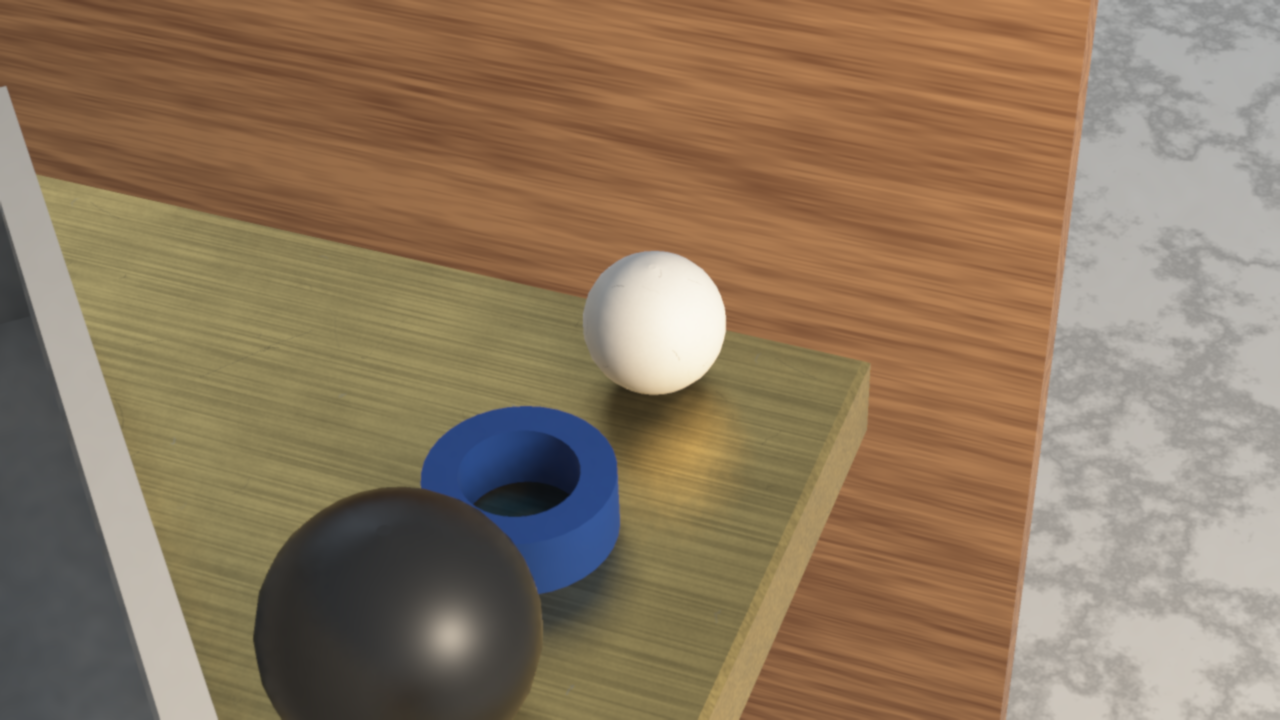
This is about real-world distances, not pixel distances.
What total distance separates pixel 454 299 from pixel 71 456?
0.397 ft

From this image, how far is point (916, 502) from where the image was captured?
103.2 centimetres

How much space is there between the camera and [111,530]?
47.3cm

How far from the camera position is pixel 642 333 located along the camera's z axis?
585 mm

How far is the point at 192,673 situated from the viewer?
44.2 cm

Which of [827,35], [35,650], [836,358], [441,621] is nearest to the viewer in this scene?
[441,621]

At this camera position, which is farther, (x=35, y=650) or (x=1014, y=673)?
(x=1014, y=673)

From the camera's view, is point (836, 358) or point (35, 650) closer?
point (35, 650)

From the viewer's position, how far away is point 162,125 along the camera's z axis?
1055 mm

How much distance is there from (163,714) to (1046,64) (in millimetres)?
523

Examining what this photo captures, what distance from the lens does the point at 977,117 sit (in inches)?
34.61

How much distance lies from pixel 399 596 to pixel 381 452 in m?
0.129

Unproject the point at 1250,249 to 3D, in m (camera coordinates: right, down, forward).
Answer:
(0.468, -0.085, 1.665)

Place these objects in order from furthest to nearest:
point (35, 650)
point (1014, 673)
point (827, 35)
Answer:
point (1014, 673) → point (827, 35) → point (35, 650)

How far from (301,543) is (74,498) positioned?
12.1 cm

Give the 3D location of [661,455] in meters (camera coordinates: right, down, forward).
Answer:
(0.006, 0.026, 0.594)

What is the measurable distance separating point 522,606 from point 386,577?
3.4 cm

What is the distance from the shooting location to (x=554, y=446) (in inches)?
22.65

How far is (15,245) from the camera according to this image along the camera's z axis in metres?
0.550

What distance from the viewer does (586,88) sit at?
944 mm

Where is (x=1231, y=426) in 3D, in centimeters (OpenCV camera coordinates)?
(41.3, 4.6, 151.9)

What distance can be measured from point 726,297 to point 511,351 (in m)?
0.373

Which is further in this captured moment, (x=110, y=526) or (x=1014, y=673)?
(x=1014, y=673)
